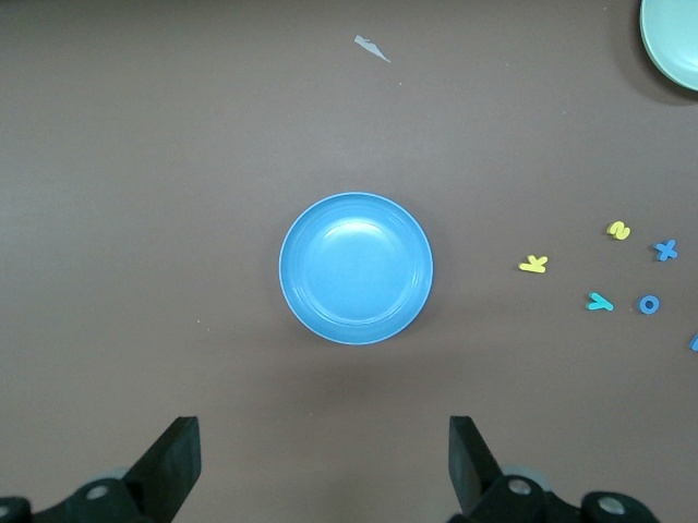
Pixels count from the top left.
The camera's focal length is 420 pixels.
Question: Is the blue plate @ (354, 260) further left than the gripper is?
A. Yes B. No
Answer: B

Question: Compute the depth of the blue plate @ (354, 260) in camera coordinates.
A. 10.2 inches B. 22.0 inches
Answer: B

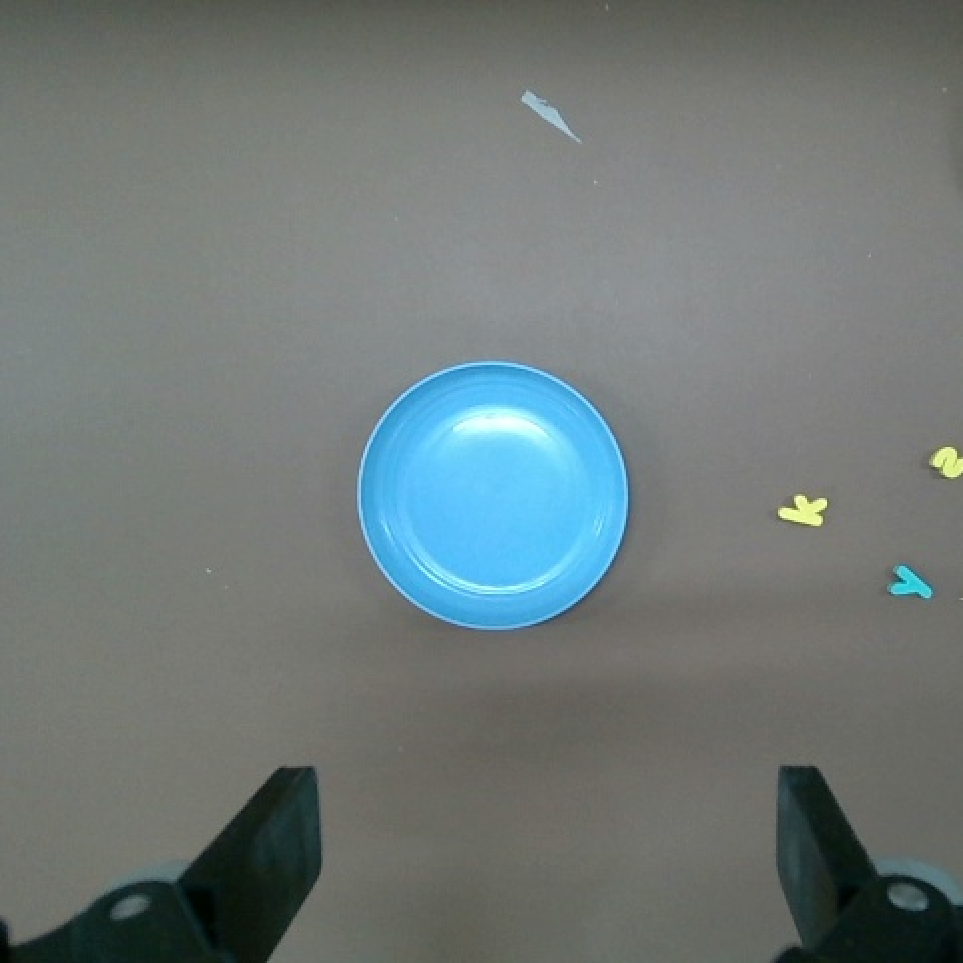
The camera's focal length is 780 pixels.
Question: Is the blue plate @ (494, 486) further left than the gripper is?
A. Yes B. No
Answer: A

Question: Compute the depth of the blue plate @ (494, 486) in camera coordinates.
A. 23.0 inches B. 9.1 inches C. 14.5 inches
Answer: A

